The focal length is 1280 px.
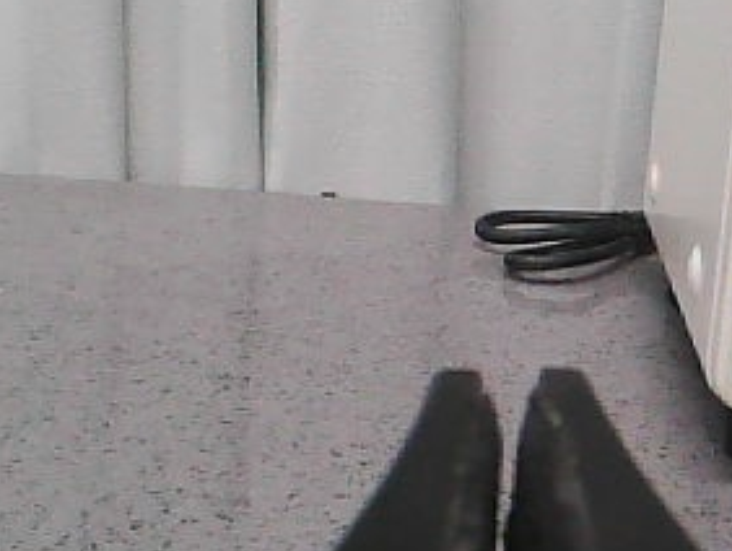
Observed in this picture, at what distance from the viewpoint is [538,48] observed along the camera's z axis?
2.264ft

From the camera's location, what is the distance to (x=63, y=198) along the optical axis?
681 millimetres

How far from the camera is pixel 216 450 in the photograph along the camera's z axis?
424 millimetres

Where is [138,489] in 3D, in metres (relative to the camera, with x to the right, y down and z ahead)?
(-0.065, 0.061, 0.400)

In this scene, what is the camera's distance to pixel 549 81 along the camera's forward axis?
2.277ft

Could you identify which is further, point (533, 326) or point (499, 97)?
point (499, 97)

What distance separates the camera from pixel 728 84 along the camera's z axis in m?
0.389

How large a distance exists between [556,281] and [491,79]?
162 mm

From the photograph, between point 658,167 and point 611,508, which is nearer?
point 611,508

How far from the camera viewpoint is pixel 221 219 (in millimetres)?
654

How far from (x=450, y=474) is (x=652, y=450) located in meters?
0.350

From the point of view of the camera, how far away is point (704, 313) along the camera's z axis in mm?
413

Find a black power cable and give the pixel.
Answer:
[564,235]

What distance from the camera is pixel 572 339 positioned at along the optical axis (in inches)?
20.53

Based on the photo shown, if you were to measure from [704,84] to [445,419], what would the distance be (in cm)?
35.7

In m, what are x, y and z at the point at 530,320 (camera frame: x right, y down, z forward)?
(0.069, 0.019, 0.539)

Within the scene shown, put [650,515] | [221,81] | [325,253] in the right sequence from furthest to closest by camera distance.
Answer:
1. [221,81]
2. [325,253]
3. [650,515]

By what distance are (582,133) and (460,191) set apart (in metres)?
0.076
